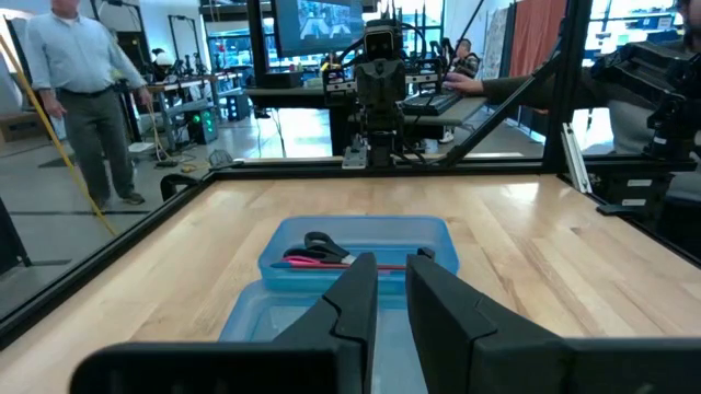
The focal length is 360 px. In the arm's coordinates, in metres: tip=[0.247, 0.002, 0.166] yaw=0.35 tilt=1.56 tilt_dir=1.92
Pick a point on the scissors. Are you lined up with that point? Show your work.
Scissors: at (323, 246)
Where the gripper would land if it went straight down: below the image
Offset right in the image ≈ -0.055 m
Offset up in the image ≈ 0.317 m
Image right, in the arm's axes = (cos(yaw), sin(yaw)) = (cos(0.35), sin(0.35)) = (0.939, 0.343)
Image up, in the arm's axes = (-sin(yaw), cos(yaw)) = (-0.343, 0.939)
Move = offset right × image right + offset up × image up = -0.055 × (0.939, 0.343) + 0.317 × (-0.343, 0.939) = (-0.160, 0.279) m
New position = tip + move = (0.247, 0.002) + (-0.160, 0.279) = (0.087, 0.281) m
Length of the move = √((-0.160)² + 0.279²) = 0.322 m
Lined up (within 0.02 m)? 0.322 ≥ 0.02, so no
